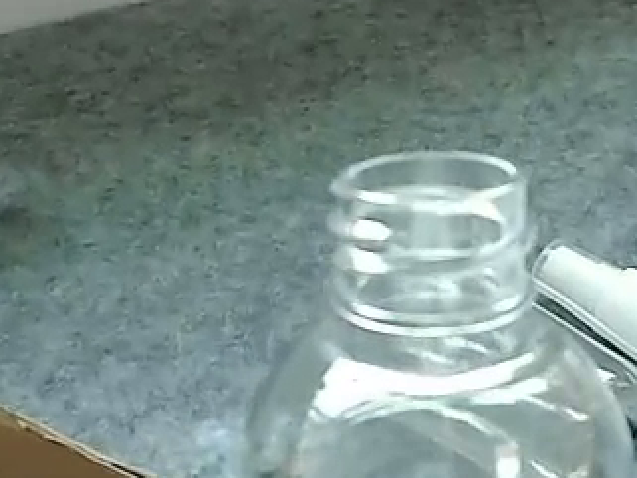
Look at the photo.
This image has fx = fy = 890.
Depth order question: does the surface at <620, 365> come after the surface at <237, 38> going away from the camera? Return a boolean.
false
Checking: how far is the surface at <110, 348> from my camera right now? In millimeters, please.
283 mm
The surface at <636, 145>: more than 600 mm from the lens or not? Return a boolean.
false
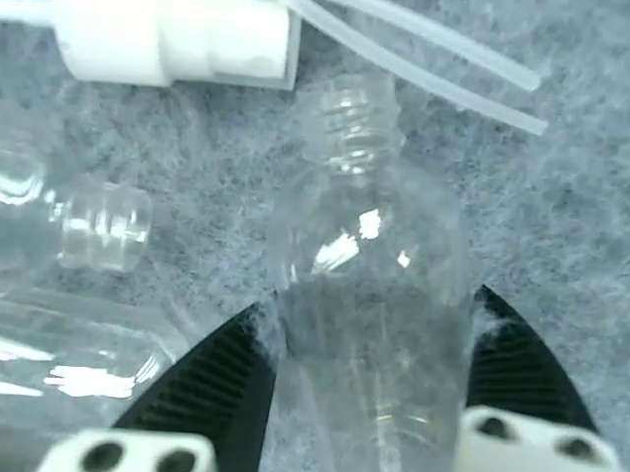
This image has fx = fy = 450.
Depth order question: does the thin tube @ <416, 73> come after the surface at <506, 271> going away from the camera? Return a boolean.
false
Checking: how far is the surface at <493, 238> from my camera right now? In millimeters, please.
116 mm
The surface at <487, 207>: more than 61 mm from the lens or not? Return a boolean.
true
